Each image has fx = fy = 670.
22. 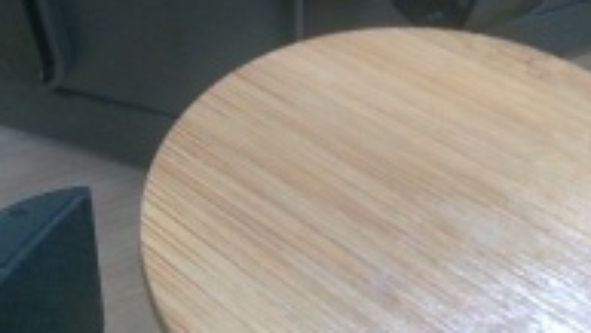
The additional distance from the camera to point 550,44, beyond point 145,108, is 5 centimeters.
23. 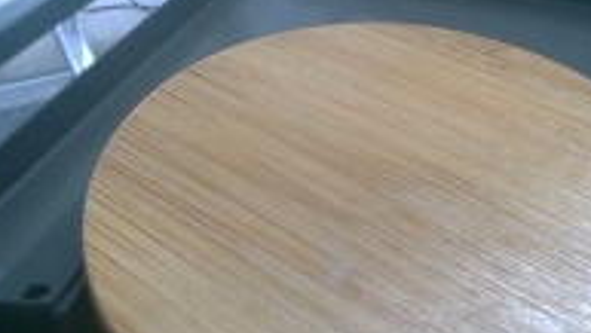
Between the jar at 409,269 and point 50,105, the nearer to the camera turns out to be the jar at 409,269.
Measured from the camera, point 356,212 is 7 centimeters away.
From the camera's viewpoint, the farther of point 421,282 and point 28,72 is point 28,72.
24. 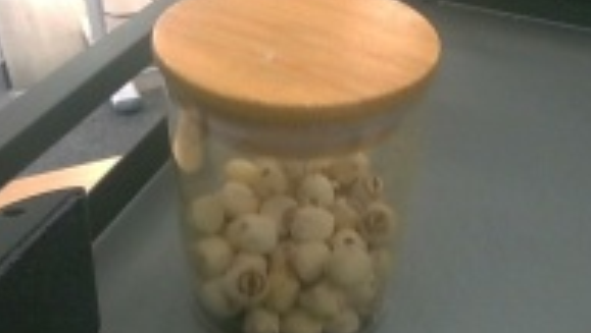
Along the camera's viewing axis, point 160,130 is 24 centimeters out.
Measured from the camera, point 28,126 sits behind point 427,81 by 3 centimeters.
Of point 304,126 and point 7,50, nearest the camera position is point 304,126.
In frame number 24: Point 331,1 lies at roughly 17 centimeters from the camera.
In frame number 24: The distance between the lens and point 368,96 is 13 centimeters.
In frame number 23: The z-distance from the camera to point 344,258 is 7 centimeters.
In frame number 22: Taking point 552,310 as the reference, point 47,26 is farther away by 8 centimeters.
